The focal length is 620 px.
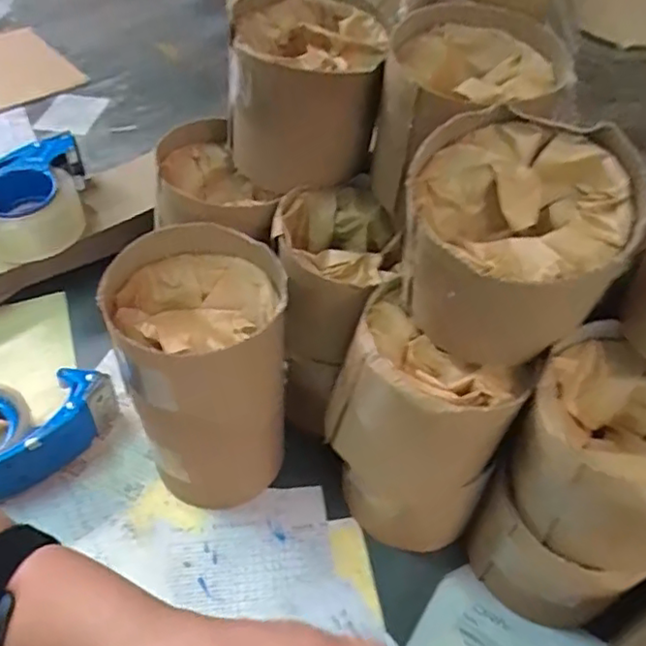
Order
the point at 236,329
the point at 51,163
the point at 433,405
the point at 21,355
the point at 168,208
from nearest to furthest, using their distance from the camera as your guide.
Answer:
the point at 433,405, the point at 236,329, the point at 168,208, the point at 21,355, the point at 51,163

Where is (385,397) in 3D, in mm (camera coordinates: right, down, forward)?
(40, 48, 400)

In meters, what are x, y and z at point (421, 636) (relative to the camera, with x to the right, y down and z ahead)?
(0.074, 0.235, 0.472)

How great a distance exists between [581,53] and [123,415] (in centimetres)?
49.2

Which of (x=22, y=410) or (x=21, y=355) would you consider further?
(x=21, y=355)

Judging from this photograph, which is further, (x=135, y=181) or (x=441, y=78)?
(x=135, y=181)

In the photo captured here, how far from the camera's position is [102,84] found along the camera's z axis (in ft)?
3.132

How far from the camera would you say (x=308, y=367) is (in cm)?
51.1

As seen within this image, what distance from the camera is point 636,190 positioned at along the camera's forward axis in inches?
12.94

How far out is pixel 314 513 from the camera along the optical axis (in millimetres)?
532

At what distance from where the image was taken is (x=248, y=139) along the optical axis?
482 mm

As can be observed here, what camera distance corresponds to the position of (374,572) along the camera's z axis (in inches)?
19.81

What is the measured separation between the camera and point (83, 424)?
549 millimetres

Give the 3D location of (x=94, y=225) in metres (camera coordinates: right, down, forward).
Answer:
(-0.276, -0.118, 0.738)

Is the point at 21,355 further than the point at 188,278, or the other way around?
the point at 21,355

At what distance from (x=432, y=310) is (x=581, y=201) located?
0.344 feet

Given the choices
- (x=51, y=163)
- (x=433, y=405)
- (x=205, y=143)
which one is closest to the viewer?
(x=433, y=405)

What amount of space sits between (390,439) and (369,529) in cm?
12.1

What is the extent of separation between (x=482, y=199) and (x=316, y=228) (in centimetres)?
16.4

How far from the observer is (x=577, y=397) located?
0.393 metres

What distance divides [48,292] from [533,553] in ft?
1.837

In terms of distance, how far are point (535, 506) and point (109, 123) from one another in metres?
0.787

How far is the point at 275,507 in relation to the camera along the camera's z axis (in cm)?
53.6
